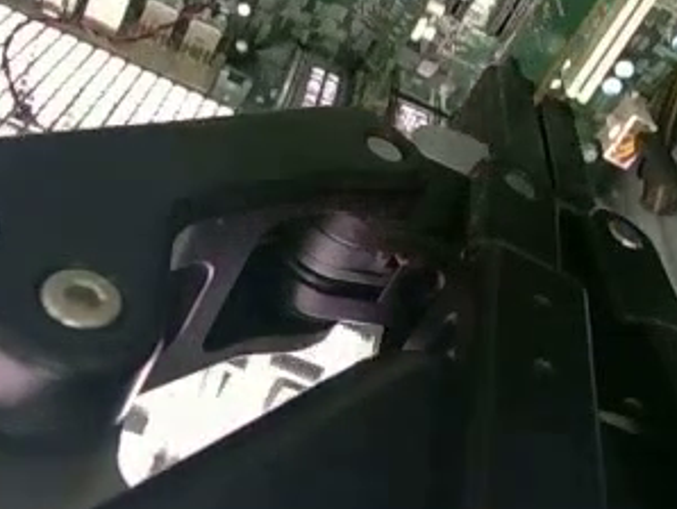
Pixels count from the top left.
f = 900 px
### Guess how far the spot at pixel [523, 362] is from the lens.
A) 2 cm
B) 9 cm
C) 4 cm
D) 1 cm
B) 9 cm

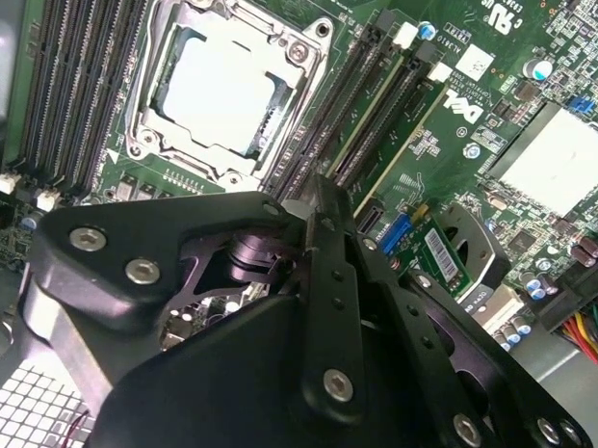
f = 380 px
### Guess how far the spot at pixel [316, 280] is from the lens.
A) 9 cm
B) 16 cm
A) 9 cm

